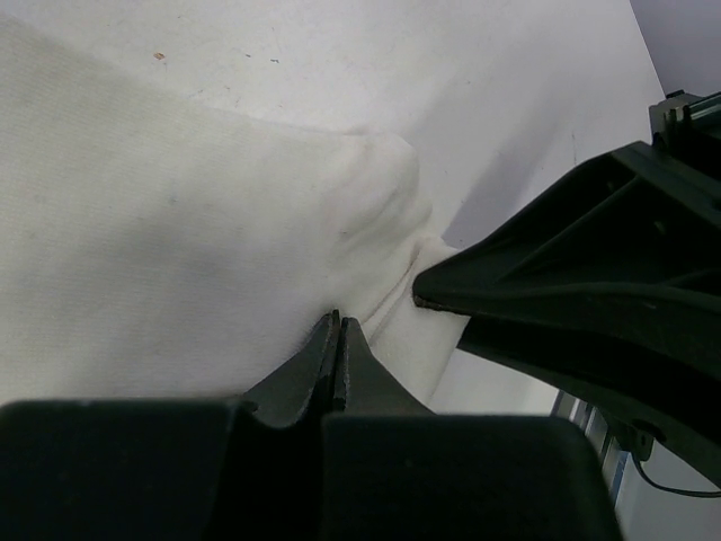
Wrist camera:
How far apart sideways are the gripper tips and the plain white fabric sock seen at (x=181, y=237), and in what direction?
4.5cm to the left
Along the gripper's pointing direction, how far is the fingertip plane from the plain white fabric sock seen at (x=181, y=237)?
0.6cm
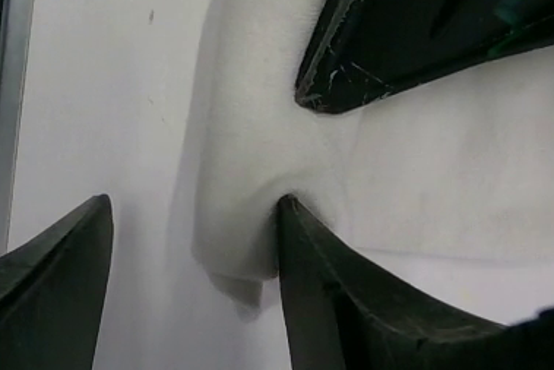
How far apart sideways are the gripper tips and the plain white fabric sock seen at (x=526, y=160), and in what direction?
10.2cm to the right
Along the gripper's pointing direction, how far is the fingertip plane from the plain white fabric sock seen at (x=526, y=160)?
2.7cm
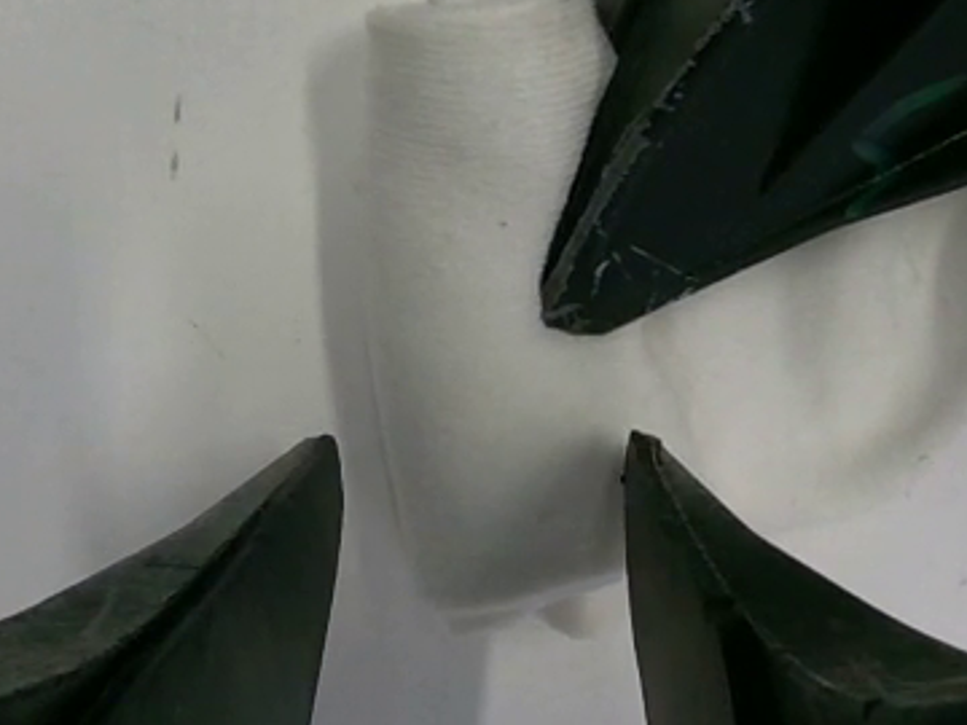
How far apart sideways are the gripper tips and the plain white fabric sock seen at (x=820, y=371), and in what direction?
6.1cm to the right
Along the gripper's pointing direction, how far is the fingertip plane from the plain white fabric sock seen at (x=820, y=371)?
3.7cm
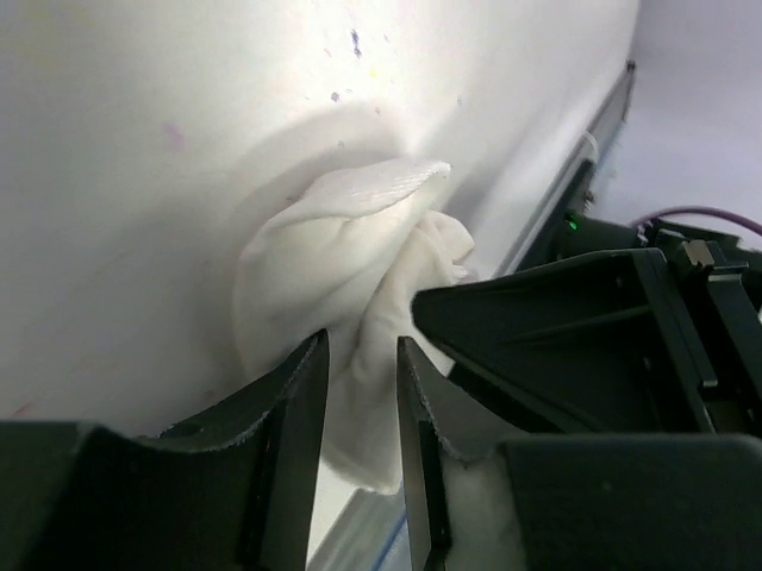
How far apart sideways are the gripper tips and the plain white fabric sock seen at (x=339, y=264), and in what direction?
0.6cm to the left
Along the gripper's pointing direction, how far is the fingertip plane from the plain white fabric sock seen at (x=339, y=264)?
1.4cm
